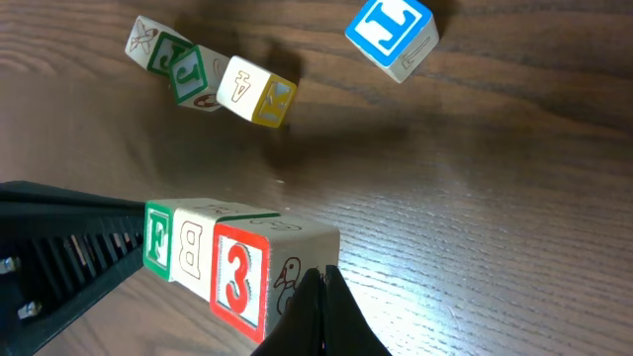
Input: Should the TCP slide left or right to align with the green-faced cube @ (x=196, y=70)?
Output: left
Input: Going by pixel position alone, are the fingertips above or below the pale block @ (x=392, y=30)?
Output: below
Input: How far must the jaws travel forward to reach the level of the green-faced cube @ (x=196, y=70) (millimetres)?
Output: 135 mm
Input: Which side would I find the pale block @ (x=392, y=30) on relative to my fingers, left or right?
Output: right
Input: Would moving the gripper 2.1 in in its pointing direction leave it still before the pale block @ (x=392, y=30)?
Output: yes
